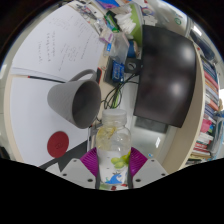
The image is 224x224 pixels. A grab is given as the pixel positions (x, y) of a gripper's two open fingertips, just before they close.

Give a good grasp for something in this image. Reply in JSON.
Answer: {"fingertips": [[57, 121], [80, 73]]}

